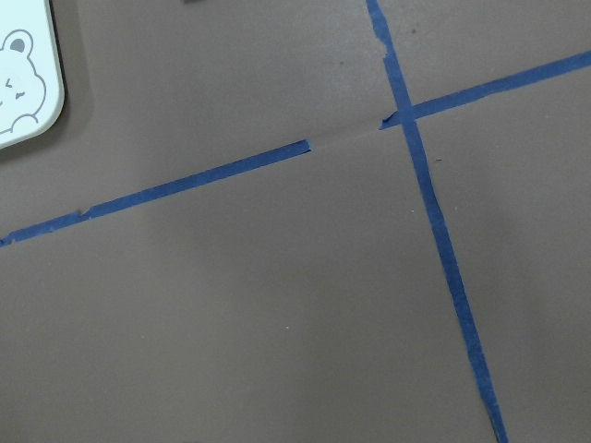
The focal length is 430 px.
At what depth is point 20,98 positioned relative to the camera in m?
0.363

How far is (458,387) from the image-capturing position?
0.923 ft

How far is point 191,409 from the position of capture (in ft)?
1.040

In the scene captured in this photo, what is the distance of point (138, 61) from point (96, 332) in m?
0.221

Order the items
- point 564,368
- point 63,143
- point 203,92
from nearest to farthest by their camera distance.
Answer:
point 564,368 → point 203,92 → point 63,143

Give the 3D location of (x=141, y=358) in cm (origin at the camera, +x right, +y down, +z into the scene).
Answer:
(-11.9, 10.6, 32.8)

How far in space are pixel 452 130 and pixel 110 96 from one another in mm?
269

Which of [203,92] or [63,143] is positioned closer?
[203,92]

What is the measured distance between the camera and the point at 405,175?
29.8 cm

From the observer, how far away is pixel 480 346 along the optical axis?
28.1 cm

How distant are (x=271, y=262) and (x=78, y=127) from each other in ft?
0.655

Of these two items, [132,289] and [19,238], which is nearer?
[132,289]

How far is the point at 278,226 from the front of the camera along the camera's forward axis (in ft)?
1.030

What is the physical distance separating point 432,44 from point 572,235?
0.523ft

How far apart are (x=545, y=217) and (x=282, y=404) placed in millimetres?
220

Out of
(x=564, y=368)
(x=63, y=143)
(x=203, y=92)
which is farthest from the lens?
(x=63, y=143)

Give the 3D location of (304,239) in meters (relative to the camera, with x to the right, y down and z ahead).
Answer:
(0.005, 0.014, 0.309)

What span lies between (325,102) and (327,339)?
6.71 inches

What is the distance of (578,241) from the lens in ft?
0.898

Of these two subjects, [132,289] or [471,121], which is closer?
[471,121]

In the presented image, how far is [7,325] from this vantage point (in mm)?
354

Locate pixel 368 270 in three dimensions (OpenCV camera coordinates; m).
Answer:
(0.050, 0.036, 0.298)

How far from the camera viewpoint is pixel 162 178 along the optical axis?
0.335 metres
